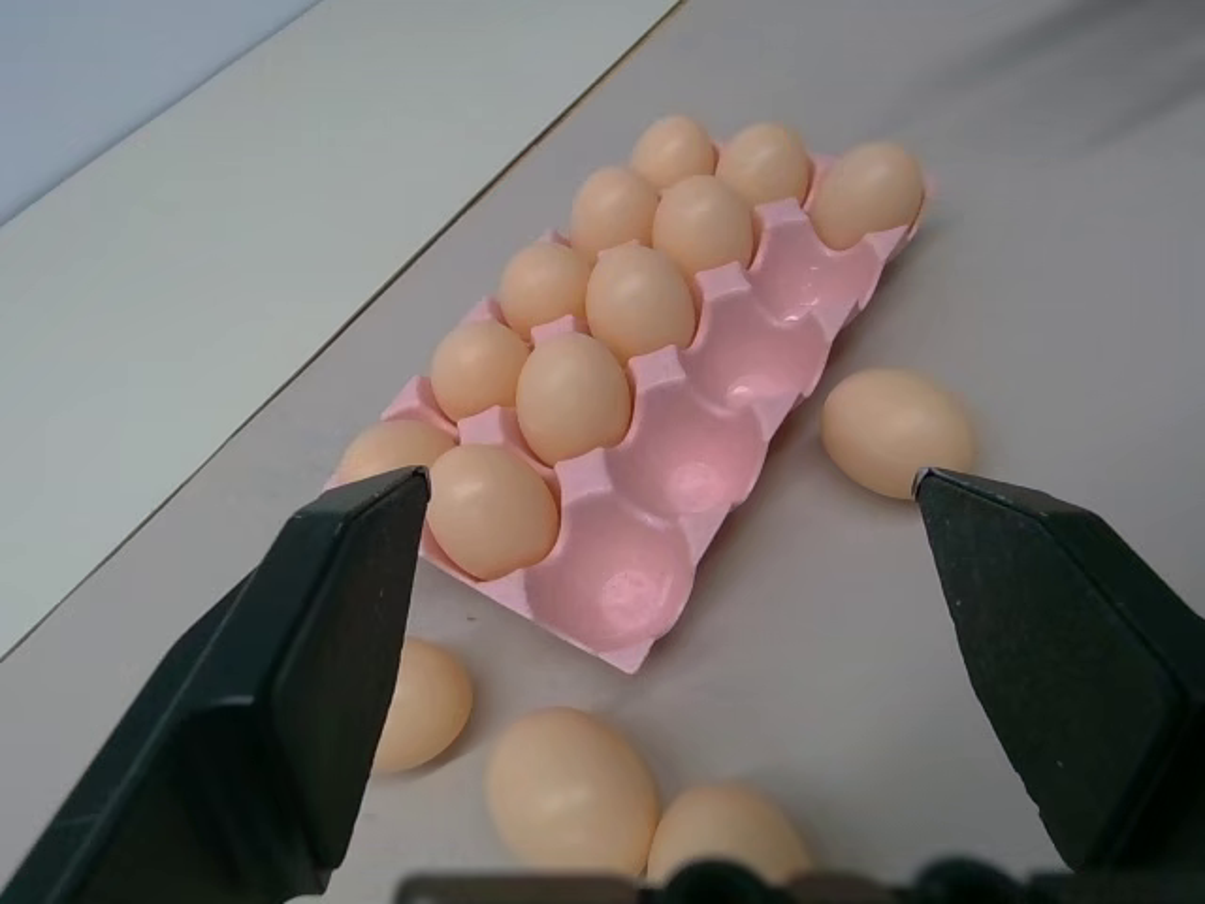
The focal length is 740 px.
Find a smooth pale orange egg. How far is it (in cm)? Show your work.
Position in the image: (492, 513)
Edges: (459, 447), (519, 567)
Span in the image = √((519 − 459)² + (567 − 447)²) = 134 px
Physical span ≈ 4.1 cm
Depth = focal length × physical span ÷ span in the image = 740 × 4.1 ÷ 134 = 22.6 cm
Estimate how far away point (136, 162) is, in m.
0.517
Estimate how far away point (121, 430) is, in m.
0.345
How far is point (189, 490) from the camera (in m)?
0.312
